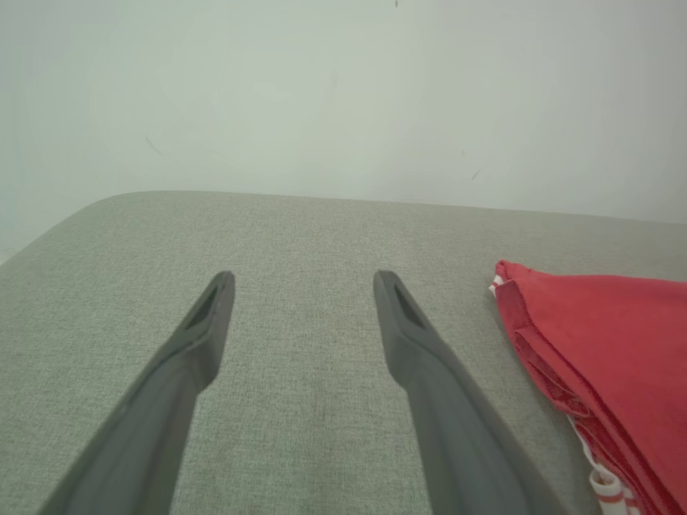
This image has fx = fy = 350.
I'm trying to tell which is farther from the camera, the spot at [50, 30] or the garment at [642, 365].
Answer: the spot at [50, 30]
how far past the spot at [552, 339] is the spot at [410, 148], depth-wise
A rough figure will do. Write numbers in words.
Answer: forty centimetres
Work out how far the spot at [61, 124] is from the camera's viewpoint. A rough figure will do. Write numbers in words.
Answer: fifty-seven centimetres
